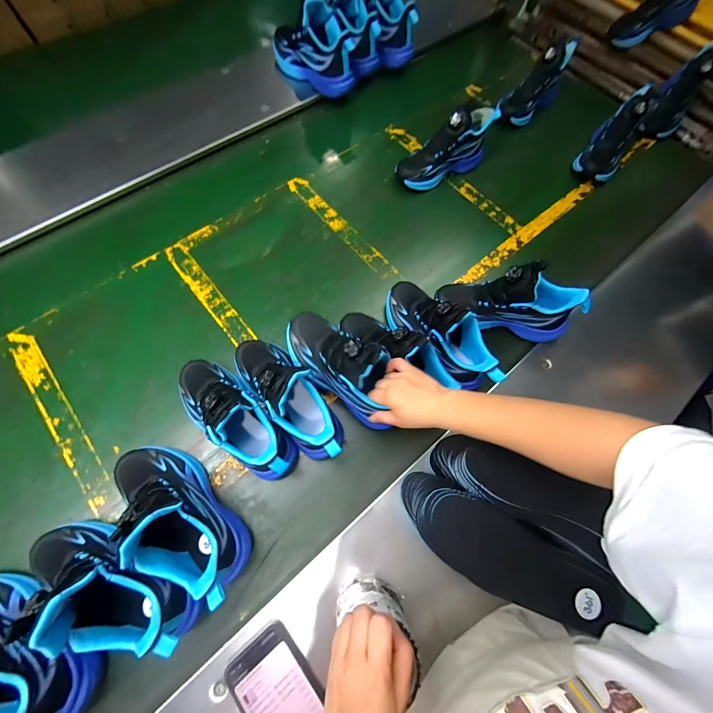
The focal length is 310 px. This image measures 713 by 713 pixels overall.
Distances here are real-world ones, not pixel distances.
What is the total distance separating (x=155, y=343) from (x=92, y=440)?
0.18 m

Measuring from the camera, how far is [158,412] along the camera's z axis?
515 mm

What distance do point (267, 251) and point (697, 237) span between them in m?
1.24

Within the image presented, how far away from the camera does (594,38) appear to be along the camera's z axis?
1.05m

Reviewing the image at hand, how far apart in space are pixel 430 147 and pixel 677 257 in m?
0.98

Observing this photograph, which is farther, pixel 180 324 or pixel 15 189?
pixel 15 189

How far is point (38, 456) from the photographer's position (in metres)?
0.49

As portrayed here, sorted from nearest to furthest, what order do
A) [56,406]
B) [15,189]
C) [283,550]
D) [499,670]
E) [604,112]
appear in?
[499,670] → [283,550] → [56,406] → [15,189] → [604,112]

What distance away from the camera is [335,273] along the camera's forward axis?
2.104 ft

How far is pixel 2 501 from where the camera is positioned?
467 millimetres

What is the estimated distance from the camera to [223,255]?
0.64 m

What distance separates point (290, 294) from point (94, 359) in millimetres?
355

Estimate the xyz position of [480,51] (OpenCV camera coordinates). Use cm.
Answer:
(47.3, -116.6, 120.5)

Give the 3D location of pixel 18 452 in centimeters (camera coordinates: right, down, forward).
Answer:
(-52.2, 14.8, 48.7)

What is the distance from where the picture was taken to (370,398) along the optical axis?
0.43 meters

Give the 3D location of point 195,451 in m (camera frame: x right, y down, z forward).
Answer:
(-0.255, 0.152, 0.501)

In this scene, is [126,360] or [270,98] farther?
[270,98]

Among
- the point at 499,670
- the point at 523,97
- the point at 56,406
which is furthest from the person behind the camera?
the point at 523,97

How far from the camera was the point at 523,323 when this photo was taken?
54.3 centimetres

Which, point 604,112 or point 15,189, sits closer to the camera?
point 15,189

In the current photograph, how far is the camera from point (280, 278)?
61.8 cm

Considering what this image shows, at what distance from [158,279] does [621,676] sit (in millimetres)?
769

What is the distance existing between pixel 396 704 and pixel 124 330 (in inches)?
24.99
